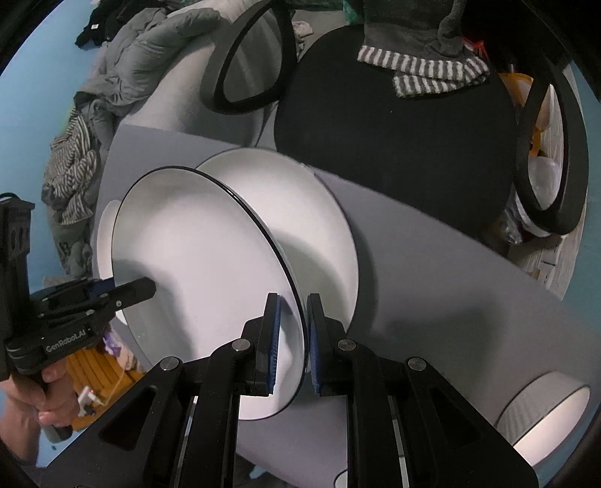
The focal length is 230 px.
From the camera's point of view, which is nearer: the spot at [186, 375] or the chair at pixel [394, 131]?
the spot at [186, 375]

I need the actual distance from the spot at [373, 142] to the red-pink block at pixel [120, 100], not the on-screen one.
There isn't a red-pink block in this view.

